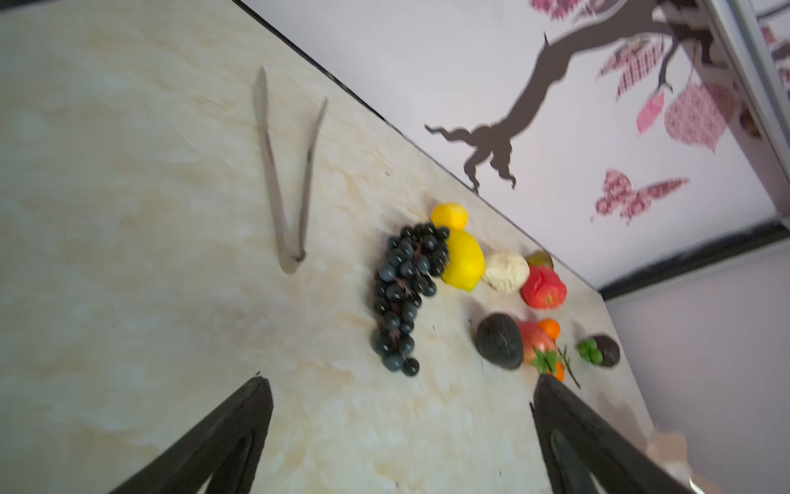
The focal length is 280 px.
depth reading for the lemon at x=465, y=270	359mm
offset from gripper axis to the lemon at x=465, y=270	88mm right; 111mm down
